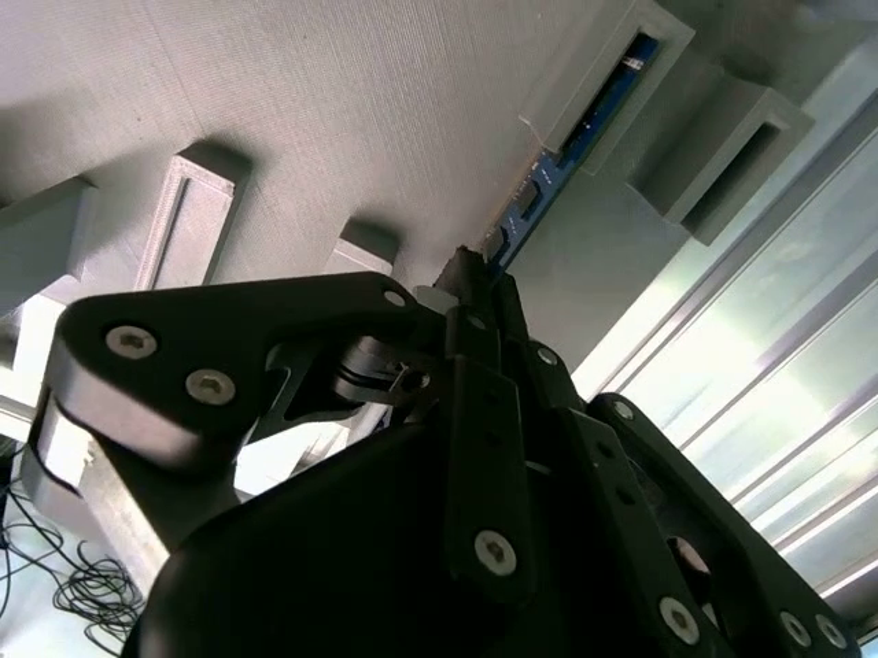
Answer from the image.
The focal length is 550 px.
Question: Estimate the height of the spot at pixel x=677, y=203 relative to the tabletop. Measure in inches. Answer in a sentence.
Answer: It's 0.7 inches up.

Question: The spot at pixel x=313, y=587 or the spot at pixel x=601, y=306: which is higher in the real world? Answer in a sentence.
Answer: It's the spot at pixel x=313, y=587.

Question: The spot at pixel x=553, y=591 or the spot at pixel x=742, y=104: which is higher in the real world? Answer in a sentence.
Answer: The spot at pixel x=553, y=591 is higher.

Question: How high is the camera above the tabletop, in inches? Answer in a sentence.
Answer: The camera is at 5.9 inches.

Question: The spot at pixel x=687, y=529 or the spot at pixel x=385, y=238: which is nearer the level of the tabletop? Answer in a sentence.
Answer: The spot at pixel x=385, y=238 is lower.

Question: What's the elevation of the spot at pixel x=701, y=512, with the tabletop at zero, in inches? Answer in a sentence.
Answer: Its height is 3.4 inches.

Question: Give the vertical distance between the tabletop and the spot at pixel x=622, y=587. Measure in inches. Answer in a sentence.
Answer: Its height is 4.3 inches.

